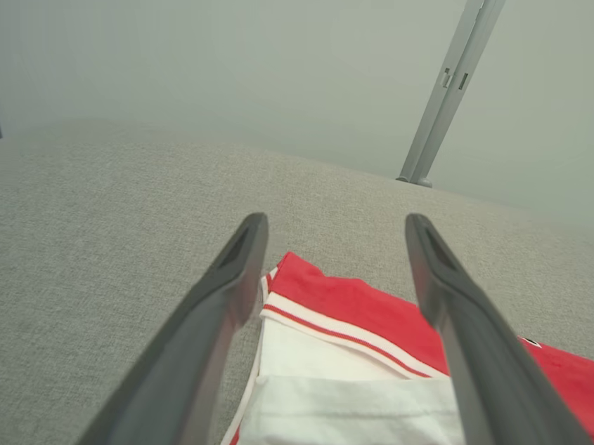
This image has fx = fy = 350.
which is nearer, point (315, 330) or point (29, 50)
Reply in plain English.
It looks like point (315, 330) is nearer.
What's nearer the camera in this picture, point (461, 228) or point (555, 62)? Reply in plain English.
Point (461, 228) is in front.
Distance of point (141, 52) from the lens? Reply in plain English.
Approximately 71.2 cm.
Along the viewing direction, how far away is point (385, 104)? Reply in plain English.
Roughly 72.9 cm.
If I drew a straight line from point (141, 52) to point (555, 62), how long would it be? Reply in plain English.
Roughly 86.9 cm.
How far are point (130, 231) and point (385, 104) from each other? Reply in plain English.
It comes to 61.3 cm.
